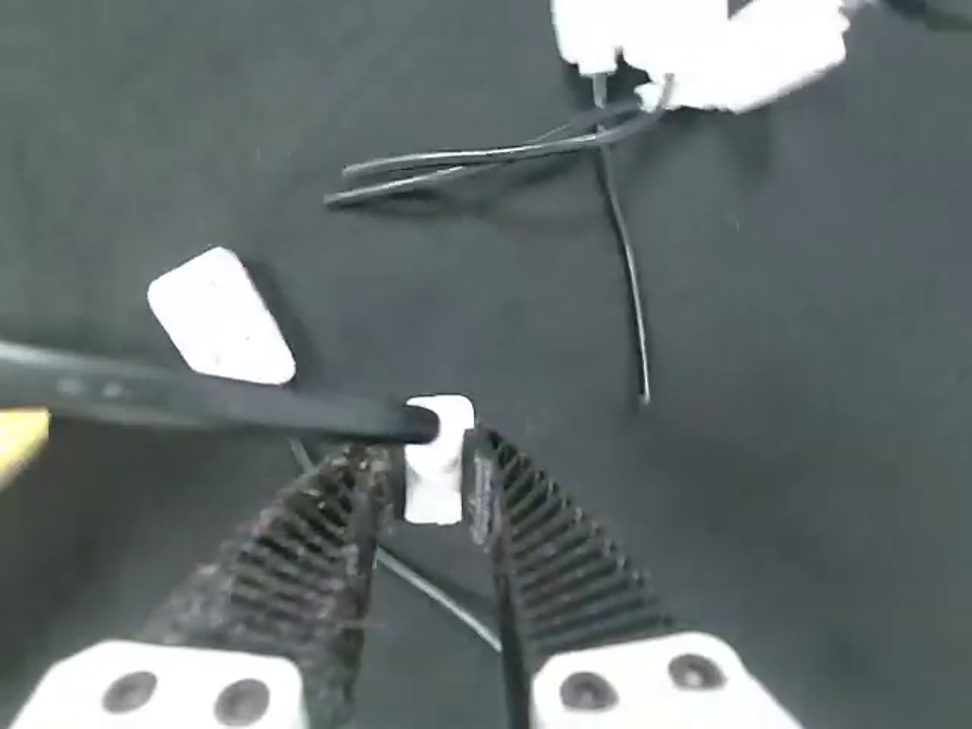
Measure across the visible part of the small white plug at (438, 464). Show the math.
True span: about 2.5 cm
Endpoints: (434, 524), (443, 395)
Apparent span = sqrt((443 - 434)^2 + (524 - 395)^2) = 129 px
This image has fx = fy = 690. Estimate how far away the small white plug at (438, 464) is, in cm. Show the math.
Distance from the camera = focal length * true span / apparent span = 690 * 2.5 / 129 = 13.4 cm
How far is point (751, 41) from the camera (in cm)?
24.9
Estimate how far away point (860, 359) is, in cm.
28.7
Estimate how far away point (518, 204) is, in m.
0.266
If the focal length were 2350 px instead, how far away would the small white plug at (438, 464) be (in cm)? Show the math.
Distance from the camera = focal length * true span / apparent span = 2350 * 2.5 / 129 = 45.5 cm
